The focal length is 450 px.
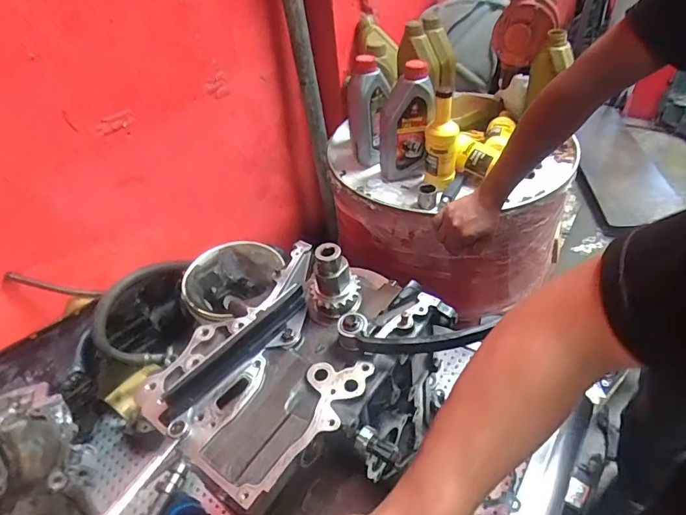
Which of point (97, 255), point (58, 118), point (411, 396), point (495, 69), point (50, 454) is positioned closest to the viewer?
point (411, 396)

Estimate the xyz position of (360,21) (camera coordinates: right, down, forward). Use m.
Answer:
(0.045, -0.596, 1.126)

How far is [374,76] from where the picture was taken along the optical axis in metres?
0.89

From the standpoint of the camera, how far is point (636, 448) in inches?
50.27

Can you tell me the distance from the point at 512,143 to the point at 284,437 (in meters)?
0.58

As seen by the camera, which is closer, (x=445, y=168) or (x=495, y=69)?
(x=445, y=168)

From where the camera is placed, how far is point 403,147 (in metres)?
0.92

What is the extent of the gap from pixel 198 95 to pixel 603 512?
1.51 m

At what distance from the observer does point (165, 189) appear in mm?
962

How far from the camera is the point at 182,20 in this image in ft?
2.85

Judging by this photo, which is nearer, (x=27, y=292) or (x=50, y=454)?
(x=50, y=454)

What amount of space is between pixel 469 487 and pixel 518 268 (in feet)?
2.35

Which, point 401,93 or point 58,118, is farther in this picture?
point 401,93

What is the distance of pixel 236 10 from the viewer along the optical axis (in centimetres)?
94.0

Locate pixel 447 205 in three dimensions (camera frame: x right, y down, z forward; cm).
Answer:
(19.7, -9.9, 84.4)

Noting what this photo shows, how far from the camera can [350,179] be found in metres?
0.99

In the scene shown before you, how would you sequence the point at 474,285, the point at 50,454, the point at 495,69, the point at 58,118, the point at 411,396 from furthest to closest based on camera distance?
the point at 495,69 > the point at 474,285 > the point at 58,118 > the point at 50,454 > the point at 411,396

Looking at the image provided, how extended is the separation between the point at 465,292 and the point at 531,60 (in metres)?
0.56

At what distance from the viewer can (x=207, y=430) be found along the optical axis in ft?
1.32

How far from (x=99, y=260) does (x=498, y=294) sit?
33.24 inches

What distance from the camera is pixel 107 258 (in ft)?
2.92

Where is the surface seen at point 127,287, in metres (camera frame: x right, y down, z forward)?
(-0.393, 0.055, 0.812)

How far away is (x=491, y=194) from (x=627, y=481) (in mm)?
1033
